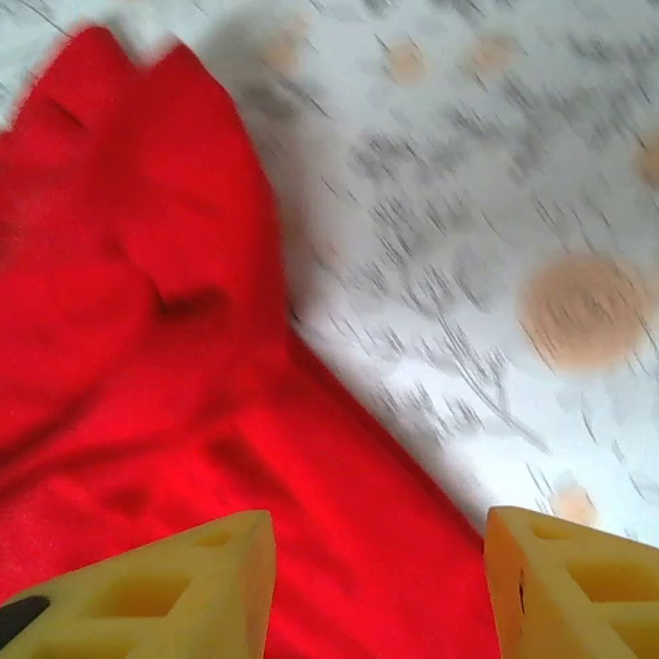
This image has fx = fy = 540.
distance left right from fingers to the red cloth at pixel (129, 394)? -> left: 0.078 metres
